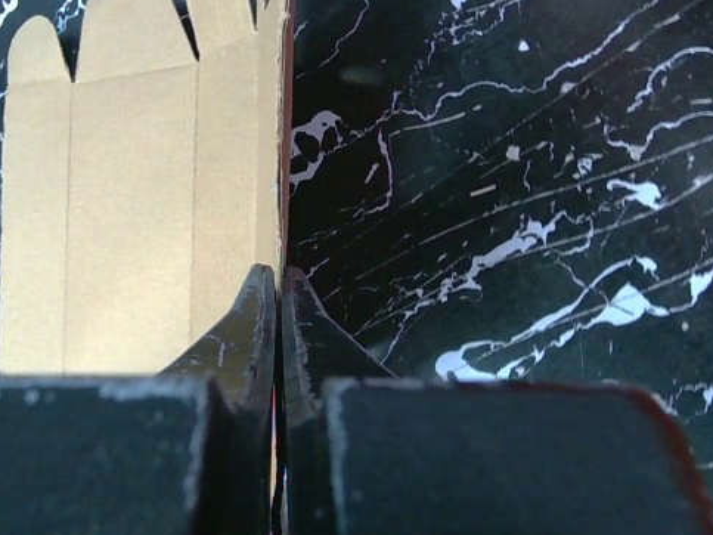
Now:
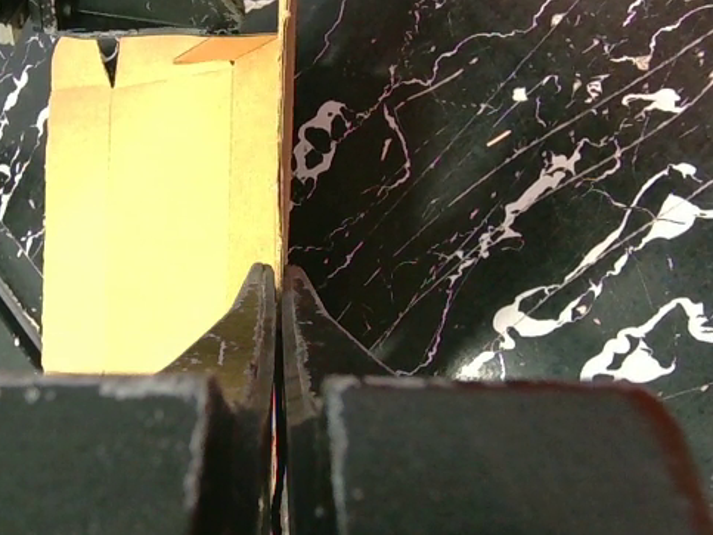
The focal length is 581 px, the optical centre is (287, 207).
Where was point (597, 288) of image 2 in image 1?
[538, 355]
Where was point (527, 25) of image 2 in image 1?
[537, 86]
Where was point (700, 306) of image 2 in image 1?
hidden
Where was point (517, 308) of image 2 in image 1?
[461, 355]
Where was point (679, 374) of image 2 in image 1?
hidden
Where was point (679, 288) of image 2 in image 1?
[612, 372]
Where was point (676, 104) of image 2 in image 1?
[656, 200]
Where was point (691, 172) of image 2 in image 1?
[652, 268]
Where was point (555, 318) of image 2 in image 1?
[494, 373]
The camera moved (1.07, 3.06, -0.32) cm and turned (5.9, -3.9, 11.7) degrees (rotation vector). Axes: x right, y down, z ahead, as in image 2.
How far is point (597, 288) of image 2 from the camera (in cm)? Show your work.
Match in image 1: (538, 355)
Lens distortion: small
With the camera's turn undone = (538, 355) rotated by (-5.9, 3.9, -11.7) degrees = (627, 364)
Disparity in y = 364 − 288 = 76 px
Pixels from centre = 364 − 207 = 157 px
Depth = (focal length × move down − pixels from centre × move ahead) ÷ disparity = (581 × 3.06 − 157 × (-0.32)) ÷ 76 = (1777.86 − (-50.24)) ÷ 76 = 1828.1 ÷ 76 = 24.1 cm
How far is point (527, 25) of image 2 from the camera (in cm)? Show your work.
Match in image 1: (537, 86)
Lens distortion: small
With the camera's turn undone = (537, 86) rotated by (-5.9, 3.9, -11.7) degrees = (555, 92)
Disparity in y = 92 − 25 = 67 px
Pixels from centre = 92 − 207 = -115 px
Depth = (focal length × move down − pixels from centre × move ahead) ÷ disparity = (581 × 3.06 − (-115) × (-0.32)) ÷ 67 = (1777.86 − 36.8) ÷ 67 = 1741.06 ÷ 67 = 26.0 cm
